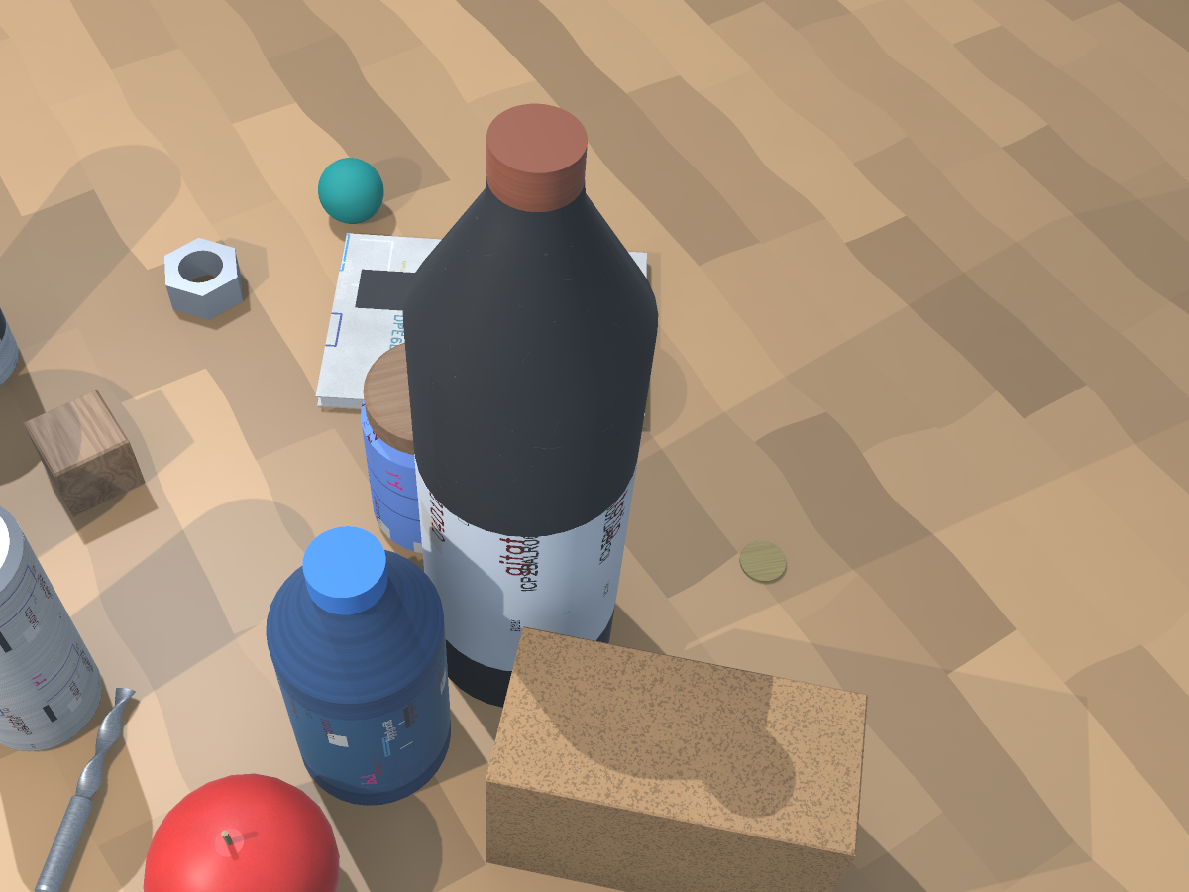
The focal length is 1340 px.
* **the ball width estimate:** 37 mm.
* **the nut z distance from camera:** 758 mm.
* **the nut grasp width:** 40 mm.
